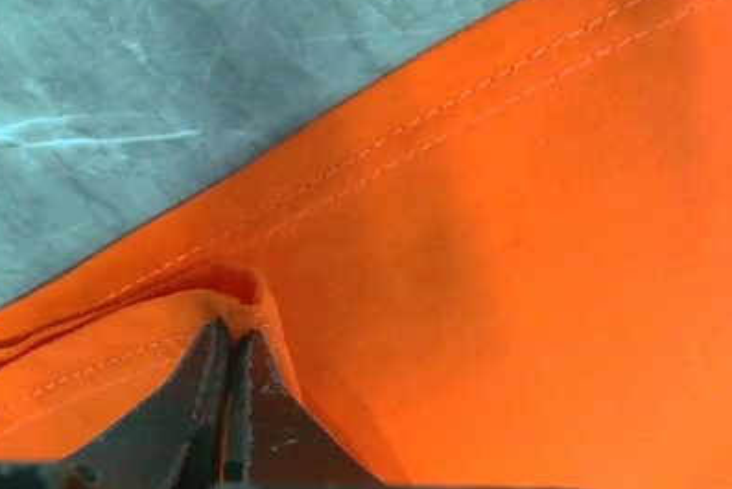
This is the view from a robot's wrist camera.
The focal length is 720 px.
**The gripper must shift which way to line up with the orange cloth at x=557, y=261, left or right?**
right

**What is the projected distance from the fingertips to the orange cloth along the approach direction, in mm?**
30

